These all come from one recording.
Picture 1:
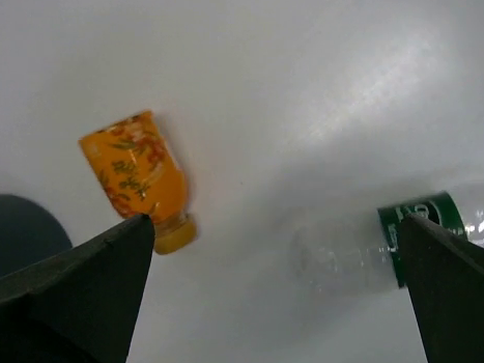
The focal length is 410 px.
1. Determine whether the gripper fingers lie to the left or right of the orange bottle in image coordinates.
right
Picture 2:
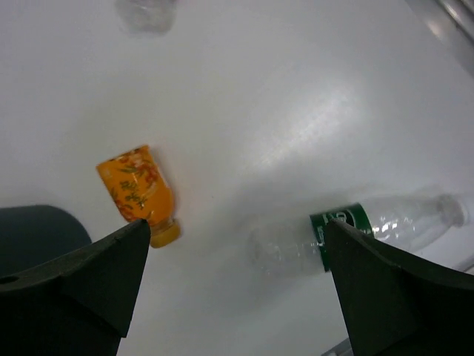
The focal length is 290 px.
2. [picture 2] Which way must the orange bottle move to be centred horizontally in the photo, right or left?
right
